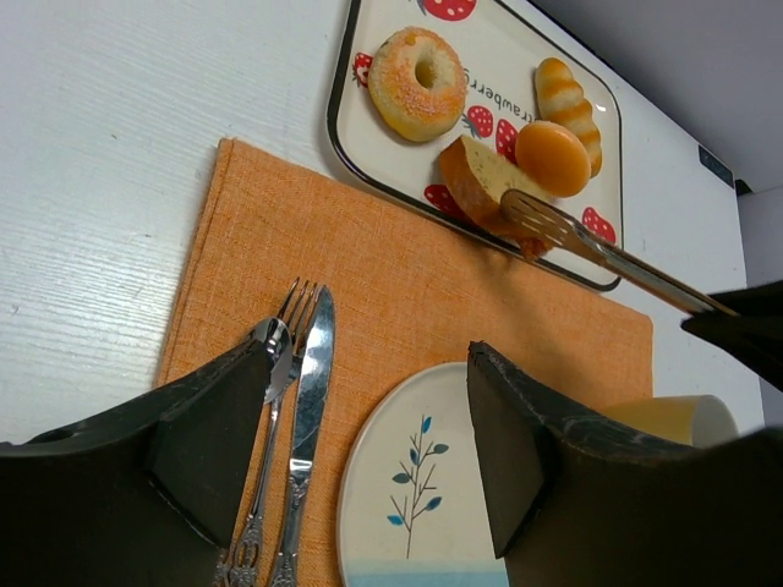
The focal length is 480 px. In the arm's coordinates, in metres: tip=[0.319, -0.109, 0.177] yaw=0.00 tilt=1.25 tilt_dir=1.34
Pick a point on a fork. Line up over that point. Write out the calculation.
Fork: pixel (237, 565)
Going straight down, the gripper lands at: (220, 391)
Gap right in the picture ≈ 0.019 m
Gap up in the picture ≈ -0.092 m
Picture right, in the arm's axes = (cos(yaw), sin(yaw)) = (cos(0.00), sin(0.00)) = (1.000, 0.000)
Picture up, in the arm's axes = (-sin(yaw), cos(yaw)) = (0.000, 1.000)
Move = gap right · picture right + gap up · picture up = 0.019 · (1.000, 0.000) + (-0.092) · (0.000, 1.000) = (0.019, -0.092) m
Target = tip + move = (0.319, -0.109) + (0.019, -0.092) = (0.338, -0.201) m
Length of the move = √(0.019² + (-0.092)²) = 0.094 m
Lined up to begin with (within 0.02 m)? 0.094 ≥ 0.02, so no
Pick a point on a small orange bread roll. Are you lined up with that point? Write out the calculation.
Small orange bread roll: pixel (551, 153)
Going straight down, the gripper lands at: (220, 391)
Gap right in the picture ≈ 0.259 m
Gap up in the picture ≈ 0.226 m
Picture right, in the arm's axes = (cos(yaw), sin(yaw)) = (cos(0.00), sin(0.00)) = (1.000, 0.000)
Picture up, in the arm's axes = (-sin(yaw), cos(yaw)) = (0.000, 1.000)
Move = gap right · picture right + gap up · picture up = 0.259 · (1.000, 0.000) + 0.226 · (0.000, 1.000) = (0.259, 0.226) m
Target = tip + move = (0.319, -0.109) + (0.259, 0.226) = (0.578, 0.117) m
Length of the move = √(0.259² + 0.226²) = 0.344 m
Lined up (within 0.02 m)? 0.344 ≥ 0.02, so no
